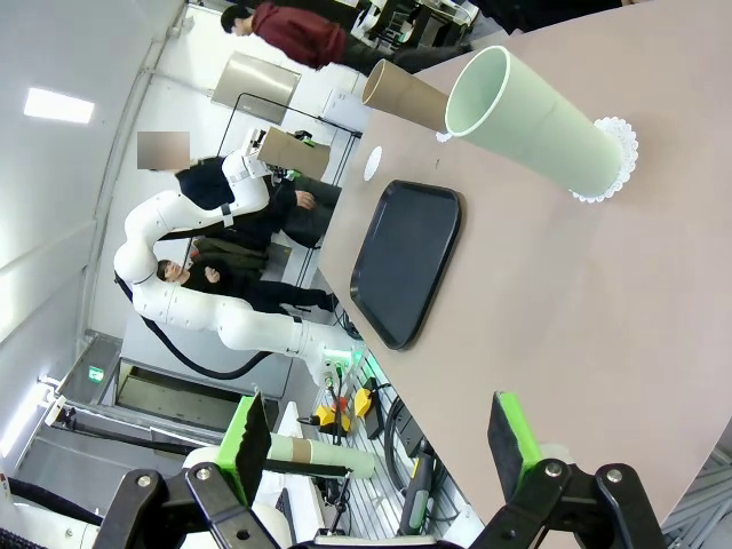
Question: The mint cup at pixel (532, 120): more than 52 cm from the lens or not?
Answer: No.

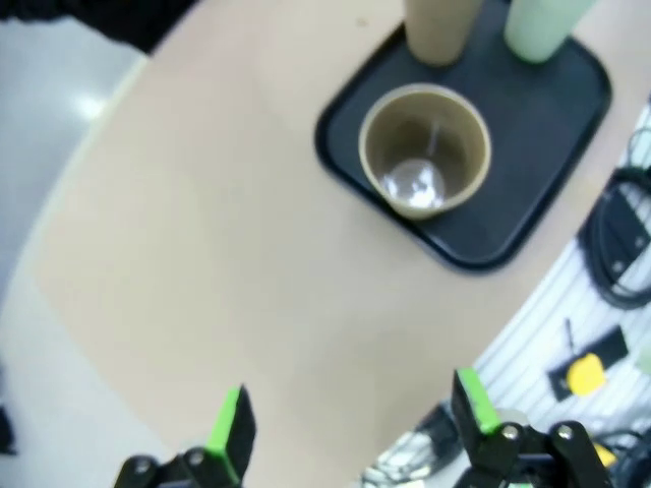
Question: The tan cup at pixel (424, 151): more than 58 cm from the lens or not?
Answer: No.

